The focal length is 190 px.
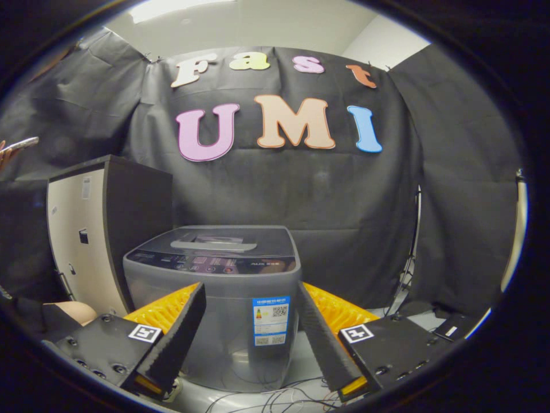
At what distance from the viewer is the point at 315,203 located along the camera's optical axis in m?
0.743

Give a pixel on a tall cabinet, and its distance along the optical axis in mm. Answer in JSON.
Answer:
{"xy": [101, 229], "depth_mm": 230}

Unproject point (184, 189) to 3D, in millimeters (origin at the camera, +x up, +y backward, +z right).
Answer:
(88, -726, -381)

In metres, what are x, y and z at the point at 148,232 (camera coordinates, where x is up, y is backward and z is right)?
(-0.073, -0.391, -0.317)

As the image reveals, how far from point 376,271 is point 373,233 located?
24.2cm

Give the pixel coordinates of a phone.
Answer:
[15, 146]

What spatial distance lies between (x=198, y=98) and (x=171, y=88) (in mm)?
233

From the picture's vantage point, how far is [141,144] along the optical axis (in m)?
0.679

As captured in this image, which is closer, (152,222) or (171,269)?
(171,269)

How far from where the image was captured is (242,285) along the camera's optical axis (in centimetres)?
24.6

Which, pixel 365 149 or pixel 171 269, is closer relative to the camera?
pixel 171 269

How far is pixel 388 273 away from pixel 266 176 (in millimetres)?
843

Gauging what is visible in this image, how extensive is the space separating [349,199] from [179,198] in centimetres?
71.9

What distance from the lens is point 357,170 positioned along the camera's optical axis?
2.466ft

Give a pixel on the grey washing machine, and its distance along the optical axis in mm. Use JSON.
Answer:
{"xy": [215, 304], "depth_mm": 241}

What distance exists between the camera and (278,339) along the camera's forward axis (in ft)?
0.851

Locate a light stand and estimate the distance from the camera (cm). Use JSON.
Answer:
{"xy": [410, 258], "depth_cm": 83.5}

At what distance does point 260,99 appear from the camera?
679 mm

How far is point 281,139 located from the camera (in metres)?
0.699

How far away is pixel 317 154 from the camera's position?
735 millimetres

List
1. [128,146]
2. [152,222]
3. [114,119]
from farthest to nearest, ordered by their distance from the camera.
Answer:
[128,146] → [114,119] → [152,222]

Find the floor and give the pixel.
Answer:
[310, 358]
